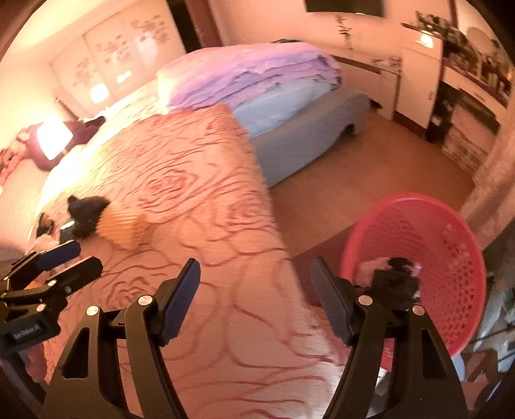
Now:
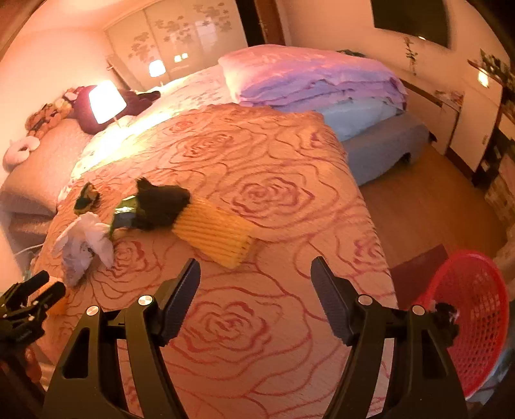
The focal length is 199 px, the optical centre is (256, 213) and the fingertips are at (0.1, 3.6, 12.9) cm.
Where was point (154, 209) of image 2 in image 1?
[82, 218]
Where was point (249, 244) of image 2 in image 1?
[145, 229]
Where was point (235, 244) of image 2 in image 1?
[129, 229]
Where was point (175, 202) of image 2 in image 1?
[96, 209]
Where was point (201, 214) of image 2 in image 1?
[111, 213]
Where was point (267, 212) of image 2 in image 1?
[161, 199]
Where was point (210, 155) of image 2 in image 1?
[127, 165]
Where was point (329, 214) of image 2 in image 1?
[208, 188]
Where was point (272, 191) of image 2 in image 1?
[166, 182]
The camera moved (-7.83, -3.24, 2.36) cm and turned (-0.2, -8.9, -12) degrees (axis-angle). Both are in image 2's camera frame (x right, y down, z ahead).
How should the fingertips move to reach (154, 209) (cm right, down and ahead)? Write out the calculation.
Match in image 1: (82, 218)
Lens distortion: too large to triangulate
Depth ≈ 18.0 cm
Right of the camera ≈ -10.1 cm
Down from the camera ≈ -0.3 cm
From the fingertips = (right, down, depth) − fingertips = (-10.1, -0.3, 18.0) − (0.1, 3.6, 12.9) = (-10.2, -3.9, 5.1) cm
Between the fingers? no
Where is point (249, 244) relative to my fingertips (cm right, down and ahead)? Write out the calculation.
Match in image 1: (145, 229)
Lens distortion: too large to triangulate
Depth ≈ 15.8 cm
Right of the camera = (x − centre x) × depth ÷ focal length = (249 − 256) × 15.8 ÷ 199 = -0.6 cm
Down from the camera = (y − centre y) × depth ÷ focal length = (244 − 213) × 15.8 ÷ 199 = 2.5 cm
From the fingertips = (right, down, depth) − fingertips = (-0.6, 2.5, 15.8) − (0.1, 3.6, 12.9) = (-0.7, -1.1, 2.9) cm
Between the fingers? no
